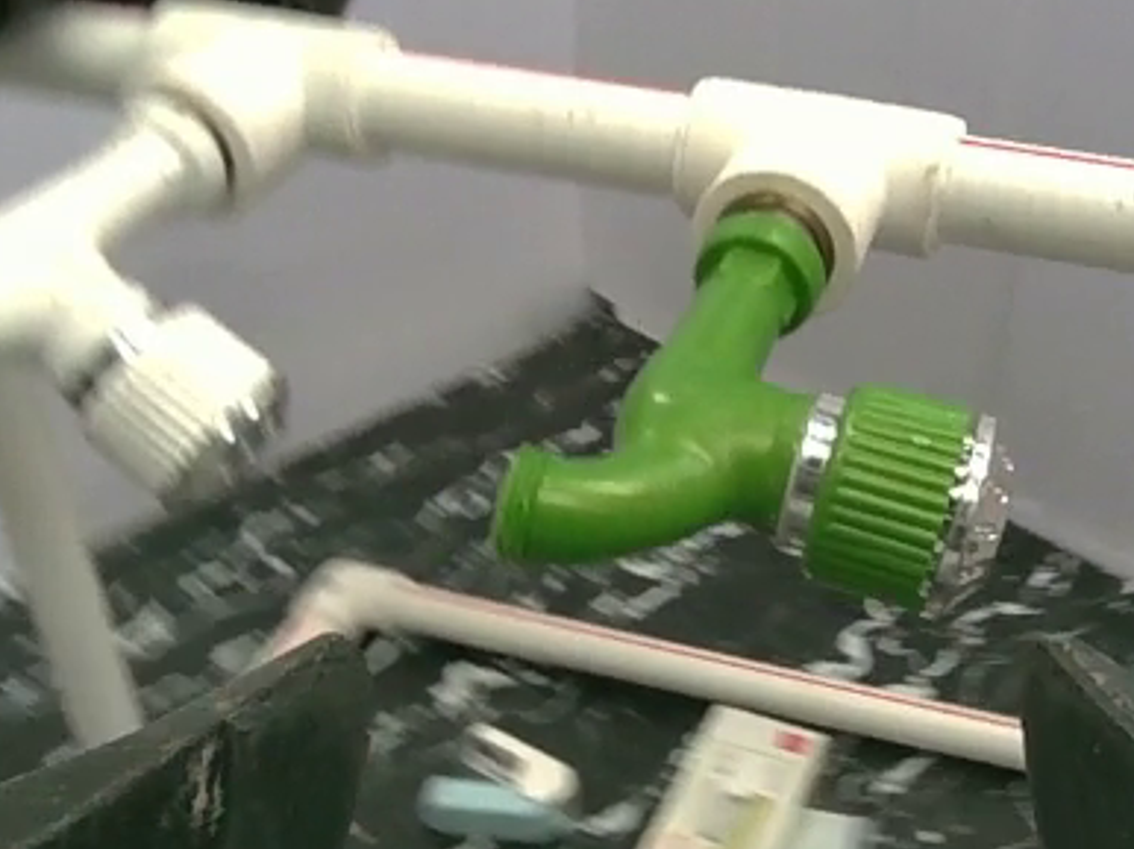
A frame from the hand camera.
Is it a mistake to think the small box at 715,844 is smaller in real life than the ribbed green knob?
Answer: Yes.
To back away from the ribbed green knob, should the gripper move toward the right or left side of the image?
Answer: Left.
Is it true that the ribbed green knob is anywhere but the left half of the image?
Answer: Yes.
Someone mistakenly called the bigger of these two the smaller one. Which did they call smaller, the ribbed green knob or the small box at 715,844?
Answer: The small box.
